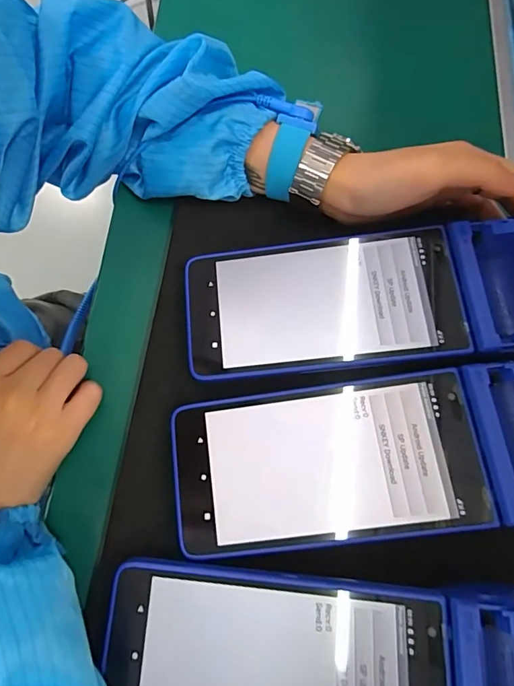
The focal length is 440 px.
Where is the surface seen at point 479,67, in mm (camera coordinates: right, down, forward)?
(374, -470, 717)

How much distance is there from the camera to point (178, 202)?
30.5cm

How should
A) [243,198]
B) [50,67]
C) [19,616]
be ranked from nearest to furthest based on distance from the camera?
[19,616], [50,67], [243,198]

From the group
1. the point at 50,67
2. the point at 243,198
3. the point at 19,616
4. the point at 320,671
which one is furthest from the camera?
the point at 243,198

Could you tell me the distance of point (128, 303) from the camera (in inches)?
13.19

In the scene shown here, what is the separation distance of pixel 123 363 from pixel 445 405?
0.219m

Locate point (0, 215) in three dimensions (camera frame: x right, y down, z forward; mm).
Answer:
(-168, -85, 277)

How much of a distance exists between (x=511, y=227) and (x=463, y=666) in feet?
0.739

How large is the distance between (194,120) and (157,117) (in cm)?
2.3

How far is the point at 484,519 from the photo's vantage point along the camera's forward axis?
0.234 m

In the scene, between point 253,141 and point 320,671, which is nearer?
point 320,671

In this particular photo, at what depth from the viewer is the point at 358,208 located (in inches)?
10.59

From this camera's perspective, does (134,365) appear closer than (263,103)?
No

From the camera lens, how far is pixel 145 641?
0.233 metres

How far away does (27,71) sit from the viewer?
0.711 ft

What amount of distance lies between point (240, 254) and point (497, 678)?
0.267 meters

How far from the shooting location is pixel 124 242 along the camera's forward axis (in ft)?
1.071

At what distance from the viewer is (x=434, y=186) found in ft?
0.781

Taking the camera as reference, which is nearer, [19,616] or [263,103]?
[19,616]

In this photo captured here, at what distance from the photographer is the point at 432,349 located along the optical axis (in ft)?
0.839

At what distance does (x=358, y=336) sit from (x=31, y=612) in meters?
0.225

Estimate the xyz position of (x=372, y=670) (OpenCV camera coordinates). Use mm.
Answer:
(52, 147, 221)

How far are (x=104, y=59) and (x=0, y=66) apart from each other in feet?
0.250
